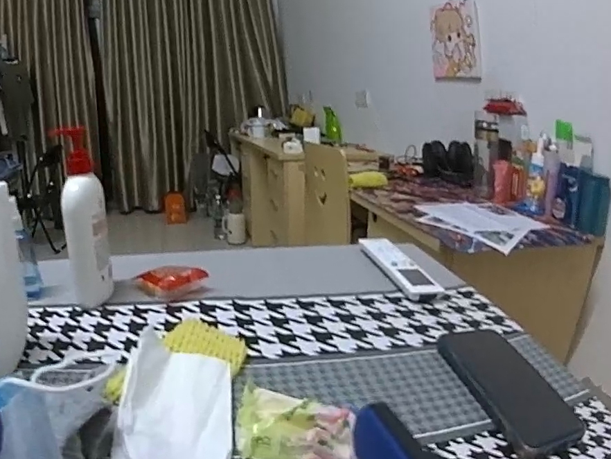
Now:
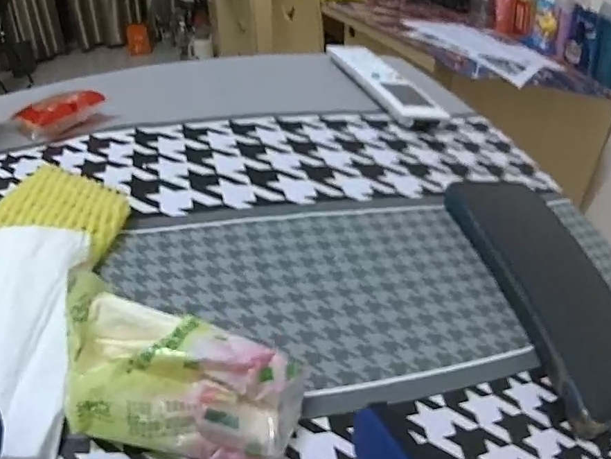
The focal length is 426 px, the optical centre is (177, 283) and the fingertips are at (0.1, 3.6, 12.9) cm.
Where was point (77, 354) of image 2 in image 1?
[246, 417]
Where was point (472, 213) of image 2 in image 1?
[453, 351]
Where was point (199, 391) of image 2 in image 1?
[312, 433]
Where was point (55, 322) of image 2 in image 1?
[218, 407]
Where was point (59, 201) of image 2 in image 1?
[205, 341]
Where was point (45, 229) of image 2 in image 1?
[204, 356]
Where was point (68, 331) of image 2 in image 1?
[242, 404]
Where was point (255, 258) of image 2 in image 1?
[325, 382]
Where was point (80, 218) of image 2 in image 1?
[220, 352]
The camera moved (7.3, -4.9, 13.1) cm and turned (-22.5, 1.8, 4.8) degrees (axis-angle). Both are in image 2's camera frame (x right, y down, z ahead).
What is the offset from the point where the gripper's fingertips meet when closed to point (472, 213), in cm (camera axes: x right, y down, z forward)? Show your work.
Same point in image 1: (453, 351)
Lens distortion: too large to triangulate
Estimated depth ≈ 19.2 cm
Right of the camera ≈ 16.3 cm
Down from the camera ≈ -3.9 cm
From the fingertips = (right, down, depth) - fingertips = (16.3, -3.9, 19.2) - (0.1, 3.6, 12.9) = (16.2, -7.5, 6.3) cm
Is that point where the fingertips would close? no
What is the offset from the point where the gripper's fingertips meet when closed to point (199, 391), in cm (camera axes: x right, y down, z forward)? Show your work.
Same point in image 1: (312, 433)
Lens distortion: too large to triangulate
Estimated depth ≈ 12.6 cm
Right of the camera = (x - centre x) · depth / focal length = (199 - 177) · 12.6 / 426 = 0.7 cm
Down from the camera = (y - centre y) · depth / focal length = (391 - 283) · 12.6 / 426 = 3.2 cm
From the fingertips = (right, down, depth) - fingertips = (0.7, 3.2, 12.6) - (0.1, 3.6, 12.9) = (0.6, -0.4, -0.3) cm
Is that point where the fingertips would close? yes
